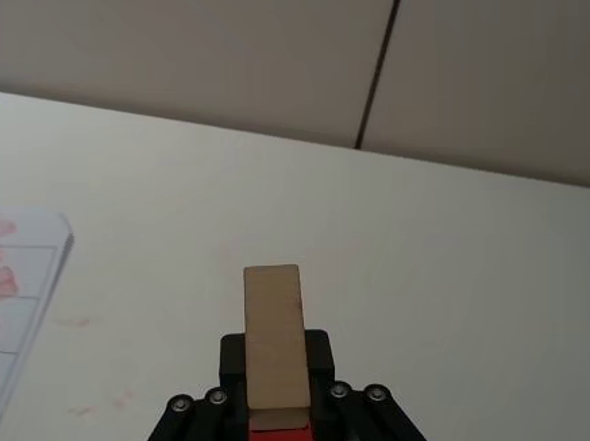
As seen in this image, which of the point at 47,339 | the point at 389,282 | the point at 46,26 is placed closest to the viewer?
the point at 47,339

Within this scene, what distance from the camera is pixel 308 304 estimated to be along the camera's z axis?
0.986ft

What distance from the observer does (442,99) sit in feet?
1.152

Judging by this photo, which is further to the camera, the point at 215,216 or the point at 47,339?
the point at 215,216

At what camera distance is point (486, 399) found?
0.278 metres

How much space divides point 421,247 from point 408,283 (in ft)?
0.095

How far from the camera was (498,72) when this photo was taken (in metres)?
0.332

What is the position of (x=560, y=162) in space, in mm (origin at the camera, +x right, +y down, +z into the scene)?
(180, -40, 370)

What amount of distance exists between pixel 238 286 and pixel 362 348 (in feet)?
0.250

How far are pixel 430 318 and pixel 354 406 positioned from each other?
16.9cm

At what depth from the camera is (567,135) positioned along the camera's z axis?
35.4cm

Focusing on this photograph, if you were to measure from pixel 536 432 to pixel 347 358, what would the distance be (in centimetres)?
9.8

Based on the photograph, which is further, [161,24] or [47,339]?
[161,24]

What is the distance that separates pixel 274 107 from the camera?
1.237 feet

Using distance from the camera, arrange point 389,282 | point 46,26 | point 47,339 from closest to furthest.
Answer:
point 47,339, point 389,282, point 46,26

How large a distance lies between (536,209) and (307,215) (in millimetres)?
154

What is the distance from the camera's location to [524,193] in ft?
1.212

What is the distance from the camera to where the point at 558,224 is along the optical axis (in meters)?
0.356

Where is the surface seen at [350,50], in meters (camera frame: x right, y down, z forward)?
(0.035, -0.108, 0.338)

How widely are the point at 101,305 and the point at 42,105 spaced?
179 mm

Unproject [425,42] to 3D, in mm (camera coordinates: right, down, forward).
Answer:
(79, -108, 326)

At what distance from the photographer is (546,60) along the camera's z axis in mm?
321

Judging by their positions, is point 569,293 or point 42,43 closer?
point 569,293
